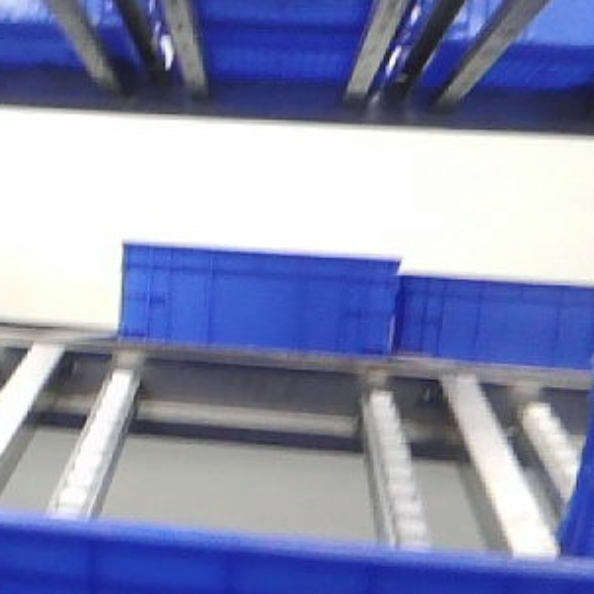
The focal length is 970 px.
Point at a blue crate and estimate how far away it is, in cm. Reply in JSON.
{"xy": [185, 296], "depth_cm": 151.4}
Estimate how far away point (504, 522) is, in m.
0.804
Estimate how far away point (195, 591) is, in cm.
48.7
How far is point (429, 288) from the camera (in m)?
1.790
